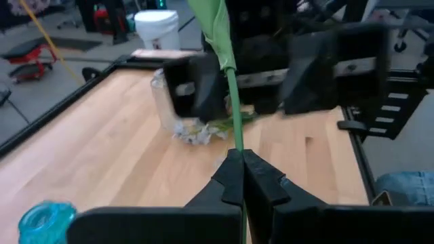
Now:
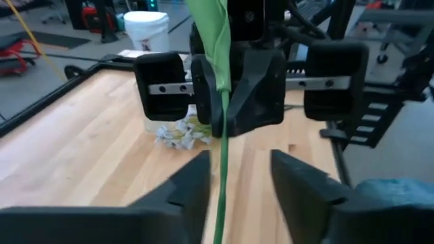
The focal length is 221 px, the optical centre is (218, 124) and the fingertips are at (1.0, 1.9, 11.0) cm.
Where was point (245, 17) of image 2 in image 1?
[261, 12]
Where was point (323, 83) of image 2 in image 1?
[346, 67]
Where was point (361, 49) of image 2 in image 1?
[383, 28]
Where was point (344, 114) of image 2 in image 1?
[370, 98]
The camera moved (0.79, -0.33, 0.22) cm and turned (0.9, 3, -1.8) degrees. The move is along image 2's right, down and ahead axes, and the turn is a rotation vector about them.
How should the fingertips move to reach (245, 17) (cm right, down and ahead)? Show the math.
Same point in image 1: (261, 12)
Lens distortion: small
Without the rotation = (261, 12) rotated by (-0.9, -3, 1.8) degrees = (252, 19)
Shift in x = 252 - 245 = 7 px, too small to triangulate
Depth ≈ 18.4 cm
Right of the camera = (x - centre x) · depth / focal length = (245 - 218) · 18.4 / 221 = 2.2 cm
Down from the camera = (y - centre y) · depth / focal length = (17 - 124) · 18.4 / 221 = -8.9 cm
Offset = (right, down, depth) - fingertips = (2.2, -8.9, 18.4) - (1.0, 1.9, 11.0) = (1.2, -10.8, 7.4) cm
Between the fingers? no
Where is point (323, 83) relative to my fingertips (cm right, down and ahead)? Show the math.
Same point in image 1: (346, 67)
Lens distortion: small
Without the rotation = (346, 67) rotated by (-0.9, -3, 1.8) degrees = (332, 76)
Shift in x = 332 - 323 = 9 px, too small to triangulate
Depth ≈ 17.1 cm
Right of the camera = (x - centre x) · depth / focal length = (323 - 218) · 17.1 / 221 = 8.1 cm
Down from the camera = (y - centre y) · depth / focal length = (83 - 124) · 17.1 / 221 = -3.2 cm
Offset = (right, down, depth) - fingertips = (8.1, -3.2, 17.1) - (1.0, 1.9, 11.0) = (7.1, -5.1, 6.1) cm
Between the fingers? no
